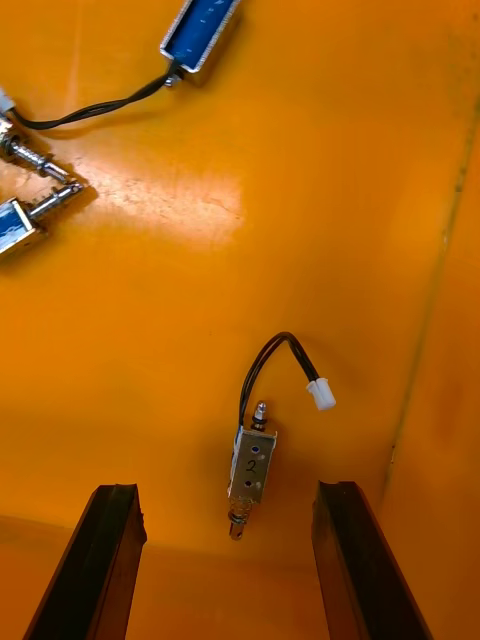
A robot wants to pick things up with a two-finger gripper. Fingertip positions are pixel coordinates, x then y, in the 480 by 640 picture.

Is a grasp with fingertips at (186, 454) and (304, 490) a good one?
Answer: Yes

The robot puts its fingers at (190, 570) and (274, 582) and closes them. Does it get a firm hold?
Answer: No

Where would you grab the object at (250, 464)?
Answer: [[204, 462], [292, 474]]

